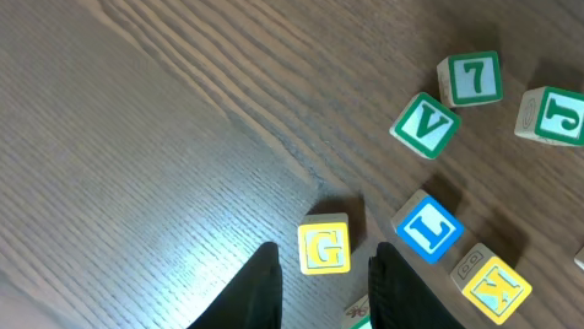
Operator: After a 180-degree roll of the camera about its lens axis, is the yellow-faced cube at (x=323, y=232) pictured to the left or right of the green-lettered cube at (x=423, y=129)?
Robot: Right.
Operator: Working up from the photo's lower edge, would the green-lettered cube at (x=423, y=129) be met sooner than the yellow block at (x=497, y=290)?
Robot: No.
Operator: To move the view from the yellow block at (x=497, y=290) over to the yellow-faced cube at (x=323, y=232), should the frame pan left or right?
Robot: Left.
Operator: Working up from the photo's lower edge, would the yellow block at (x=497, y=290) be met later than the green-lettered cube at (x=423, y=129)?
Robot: No.
